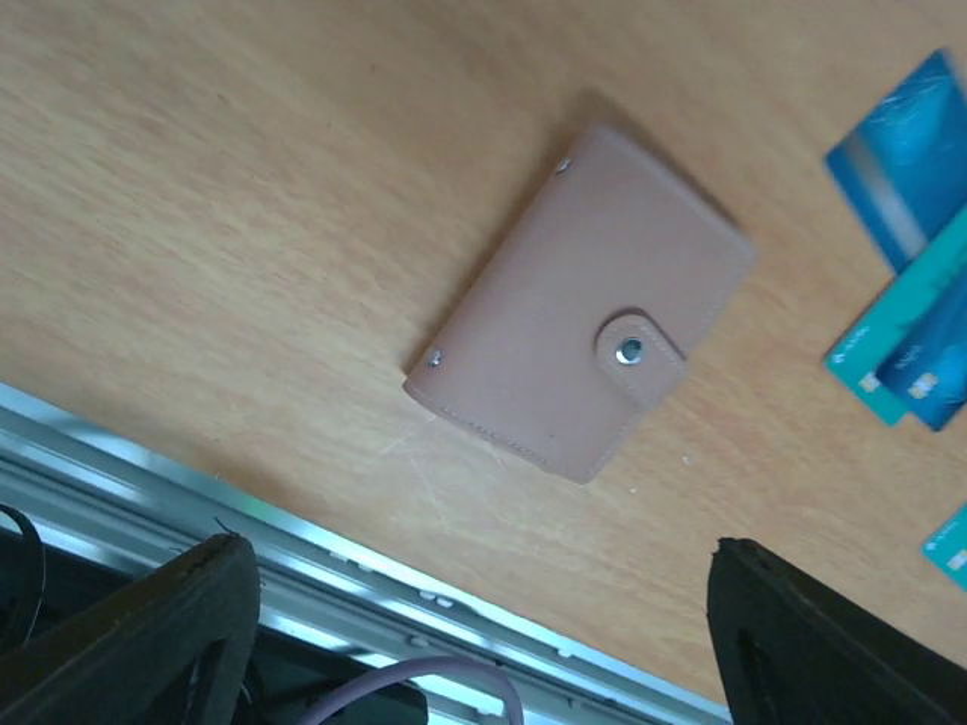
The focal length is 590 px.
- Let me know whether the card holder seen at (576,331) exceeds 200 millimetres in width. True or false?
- False.
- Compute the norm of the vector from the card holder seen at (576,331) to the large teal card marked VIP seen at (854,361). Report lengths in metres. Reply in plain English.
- The Euclidean distance from the card holder seen at (576,331) to the large teal card marked VIP seen at (854,361) measures 0.126 metres.
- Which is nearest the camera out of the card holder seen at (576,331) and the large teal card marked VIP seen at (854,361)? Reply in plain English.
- Looking at the card holder seen at (576,331) and the large teal card marked VIP seen at (854,361), what sits nearer the lens is the card holder.
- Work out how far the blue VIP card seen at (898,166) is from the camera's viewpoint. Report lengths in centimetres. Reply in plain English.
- Measured from the camera, the blue VIP card seen at (898,166) is 21.2 centimetres away.
